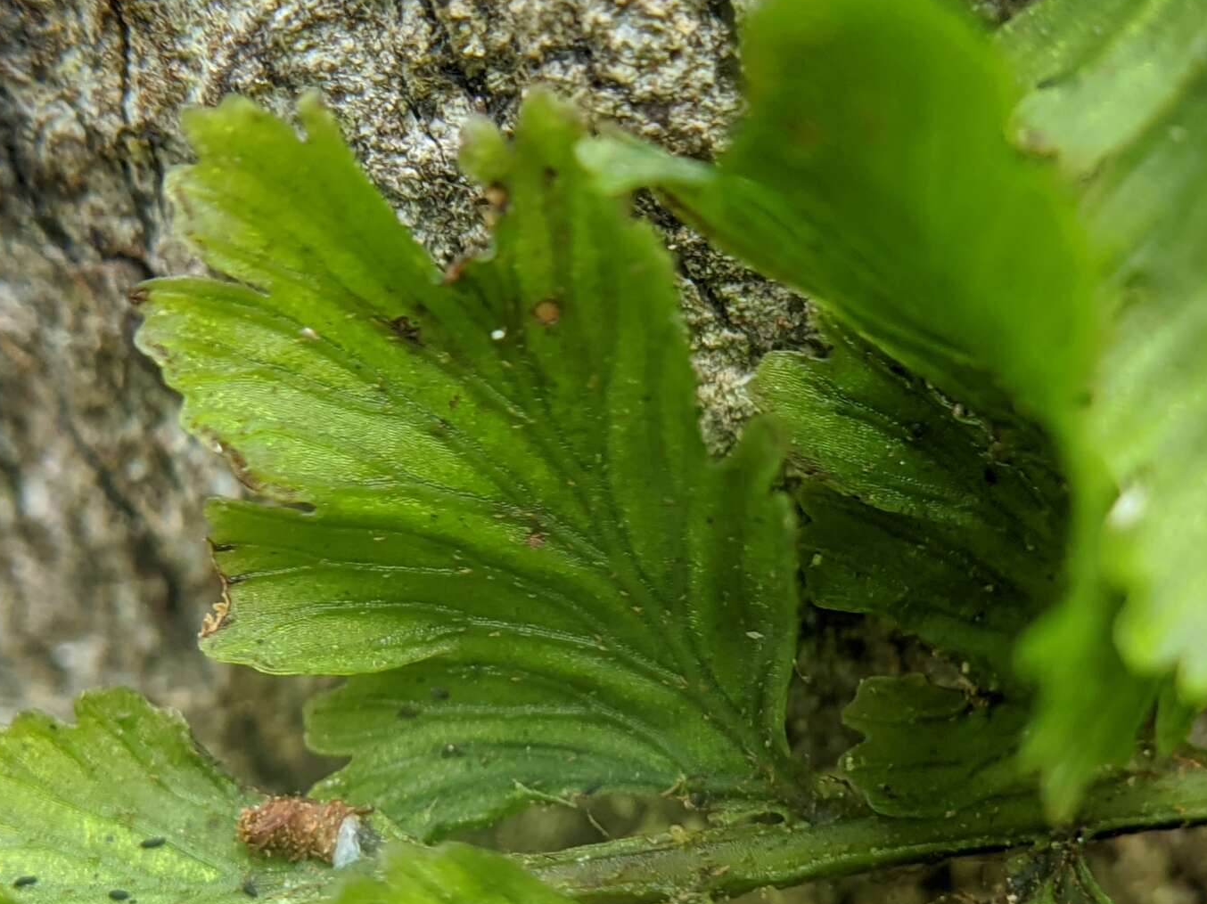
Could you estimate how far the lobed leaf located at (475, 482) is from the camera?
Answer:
0.041 m.
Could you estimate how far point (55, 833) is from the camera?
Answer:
0.045 m.
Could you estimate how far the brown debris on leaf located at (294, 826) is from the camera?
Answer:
0.044 m.
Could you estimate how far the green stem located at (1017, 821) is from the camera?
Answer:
0.043 m.
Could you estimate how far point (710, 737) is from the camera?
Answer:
0.045 m.
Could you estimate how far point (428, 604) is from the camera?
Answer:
0.043 m.
